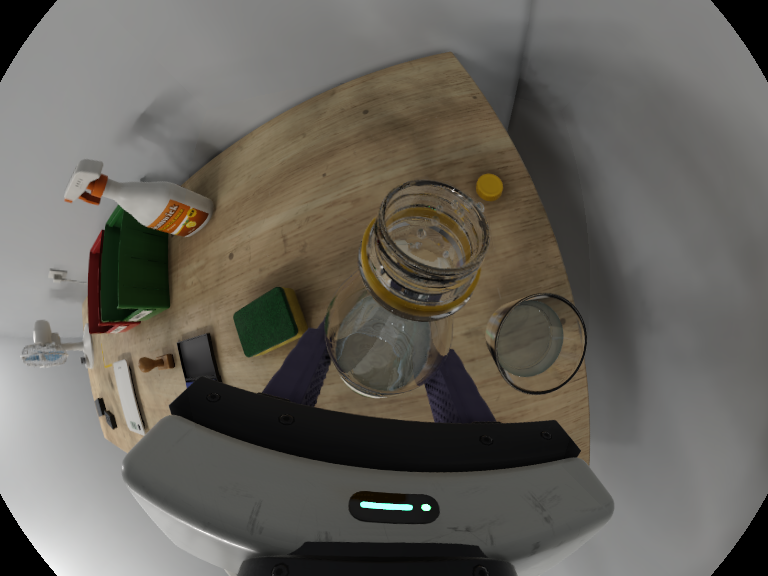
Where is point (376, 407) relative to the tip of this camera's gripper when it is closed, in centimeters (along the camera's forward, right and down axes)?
(8.6, -0.6, 10.8)

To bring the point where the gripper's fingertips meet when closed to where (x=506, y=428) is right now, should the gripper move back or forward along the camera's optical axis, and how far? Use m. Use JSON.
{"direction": "back", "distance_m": 0.134}

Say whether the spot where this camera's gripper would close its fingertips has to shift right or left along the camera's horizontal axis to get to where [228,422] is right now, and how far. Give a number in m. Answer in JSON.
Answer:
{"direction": "left", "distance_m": 0.038}

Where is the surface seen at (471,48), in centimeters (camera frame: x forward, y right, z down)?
(29.9, 15.0, -41.1)

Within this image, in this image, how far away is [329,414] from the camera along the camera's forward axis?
0.070 m

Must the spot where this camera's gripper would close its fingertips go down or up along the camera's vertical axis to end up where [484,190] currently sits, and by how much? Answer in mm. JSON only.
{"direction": "up", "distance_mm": 143}

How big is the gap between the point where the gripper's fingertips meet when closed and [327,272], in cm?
14.2

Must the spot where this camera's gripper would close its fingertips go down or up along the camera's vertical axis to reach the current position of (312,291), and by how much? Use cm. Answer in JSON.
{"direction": "up", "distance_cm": 3.0}

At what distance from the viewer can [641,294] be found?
253 millimetres

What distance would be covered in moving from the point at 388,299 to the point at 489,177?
272 mm

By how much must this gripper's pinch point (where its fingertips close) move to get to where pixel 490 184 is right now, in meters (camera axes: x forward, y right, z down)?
(0.059, 0.124, -0.151)

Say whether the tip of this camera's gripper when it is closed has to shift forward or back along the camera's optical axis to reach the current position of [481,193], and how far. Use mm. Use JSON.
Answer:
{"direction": "forward", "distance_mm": 64}

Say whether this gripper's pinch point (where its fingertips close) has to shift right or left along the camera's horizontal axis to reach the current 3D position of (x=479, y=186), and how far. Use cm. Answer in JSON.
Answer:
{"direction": "right", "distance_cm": 11.1}

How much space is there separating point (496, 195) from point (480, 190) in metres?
0.019

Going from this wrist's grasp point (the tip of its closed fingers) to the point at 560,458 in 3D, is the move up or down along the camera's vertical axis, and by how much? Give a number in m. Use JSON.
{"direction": "down", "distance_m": 0.019}

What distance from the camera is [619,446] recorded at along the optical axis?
30.8 centimetres

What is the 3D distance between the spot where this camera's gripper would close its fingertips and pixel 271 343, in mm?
166

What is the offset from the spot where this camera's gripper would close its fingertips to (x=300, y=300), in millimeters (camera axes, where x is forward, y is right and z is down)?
(121, -104, -18)

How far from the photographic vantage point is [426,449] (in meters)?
0.061
